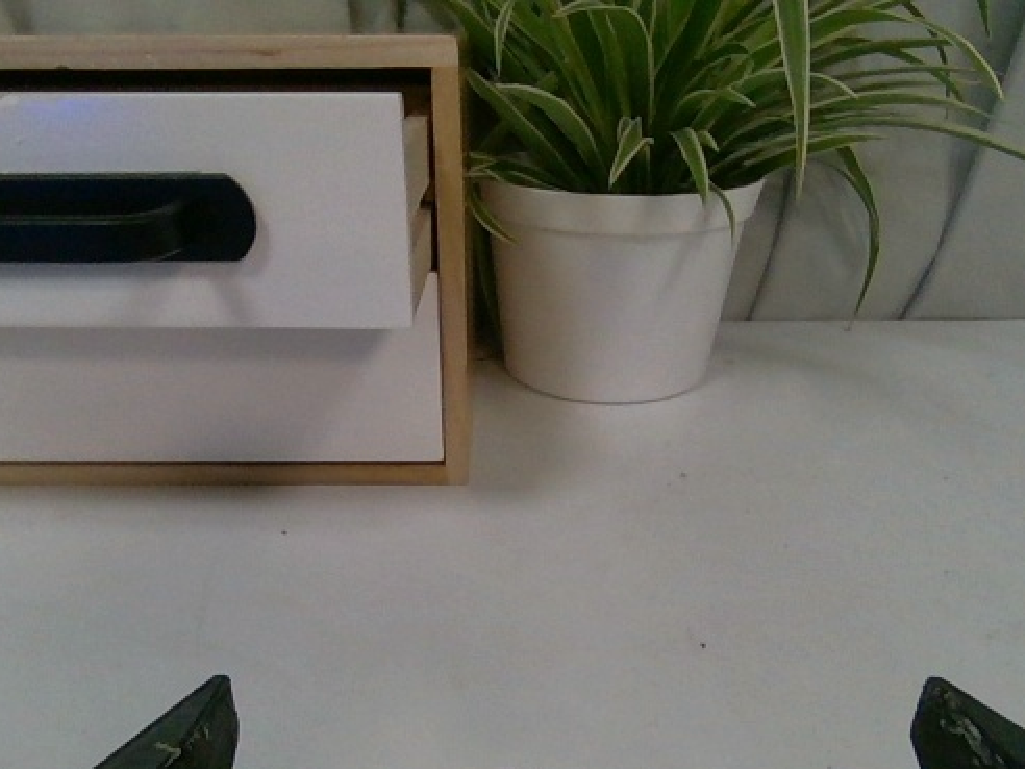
true width of the white pot at [611, 280]: 141 mm.
the white pot at [611, 280] distance from lens: 485 mm.
the spider plant at [607, 94] camera distance: 461 mm.
